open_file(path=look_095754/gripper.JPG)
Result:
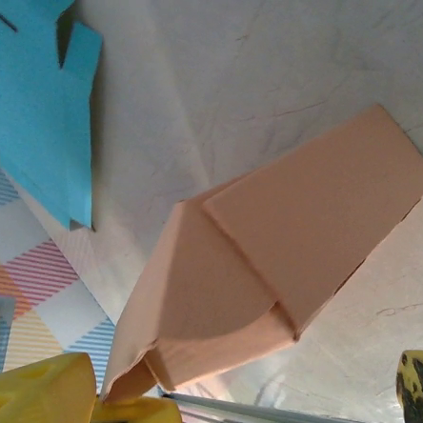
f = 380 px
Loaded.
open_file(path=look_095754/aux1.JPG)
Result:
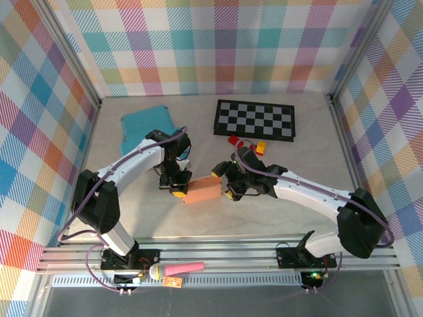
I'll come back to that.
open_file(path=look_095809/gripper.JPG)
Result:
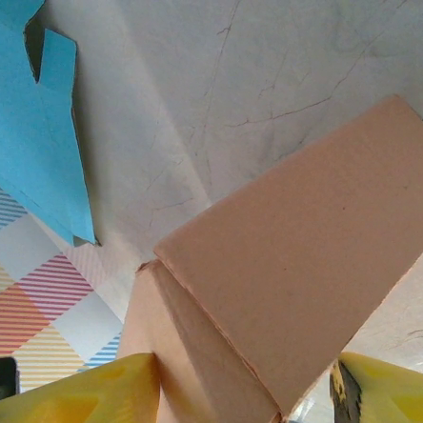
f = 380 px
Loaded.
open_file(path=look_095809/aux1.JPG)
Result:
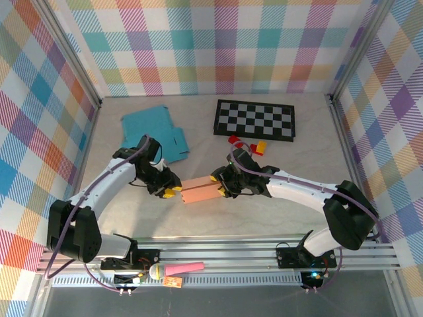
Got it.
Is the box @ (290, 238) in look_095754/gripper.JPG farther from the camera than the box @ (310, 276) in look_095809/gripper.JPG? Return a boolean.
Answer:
true
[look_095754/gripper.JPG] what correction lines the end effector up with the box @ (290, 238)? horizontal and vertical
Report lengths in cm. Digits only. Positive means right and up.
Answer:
(1.3, 2.3)
